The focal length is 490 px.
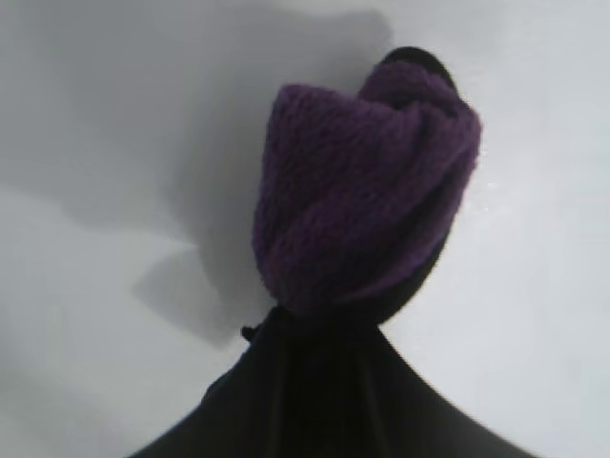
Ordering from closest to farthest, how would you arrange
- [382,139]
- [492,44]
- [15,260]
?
[382,139]
[492,44]
[15,260]

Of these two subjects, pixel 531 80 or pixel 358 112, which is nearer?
pixel 358 112

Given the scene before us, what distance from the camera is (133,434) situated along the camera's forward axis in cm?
19.7

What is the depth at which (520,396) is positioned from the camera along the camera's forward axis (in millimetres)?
190

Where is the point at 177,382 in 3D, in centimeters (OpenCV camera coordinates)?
(-5.0, 6.3, 18.7)

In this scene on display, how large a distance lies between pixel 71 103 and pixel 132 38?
28 mm

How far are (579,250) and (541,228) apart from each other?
0.016 metres

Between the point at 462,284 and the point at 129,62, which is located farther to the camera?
the point at 462,284

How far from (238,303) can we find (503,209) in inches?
3.78

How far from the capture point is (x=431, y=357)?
0.603 feet

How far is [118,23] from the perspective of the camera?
13.9 centimetres

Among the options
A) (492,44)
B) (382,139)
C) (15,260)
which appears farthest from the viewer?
(15,260)

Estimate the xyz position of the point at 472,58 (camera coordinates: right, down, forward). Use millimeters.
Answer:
(48, -46, 144)

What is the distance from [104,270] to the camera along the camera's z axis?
16.9 centimetres

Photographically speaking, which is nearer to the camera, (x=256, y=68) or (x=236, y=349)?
(x=256, y=68)

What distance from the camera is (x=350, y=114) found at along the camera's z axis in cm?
11.2

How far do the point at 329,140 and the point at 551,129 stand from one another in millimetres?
81

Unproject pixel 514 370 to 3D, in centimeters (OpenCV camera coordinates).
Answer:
(7.8, 5.8, 18.6)

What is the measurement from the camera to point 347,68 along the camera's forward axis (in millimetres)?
144

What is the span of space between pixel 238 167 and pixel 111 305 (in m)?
0.070

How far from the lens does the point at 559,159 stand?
0.509 ft

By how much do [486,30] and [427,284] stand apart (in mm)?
84

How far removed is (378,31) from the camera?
14.0 cm
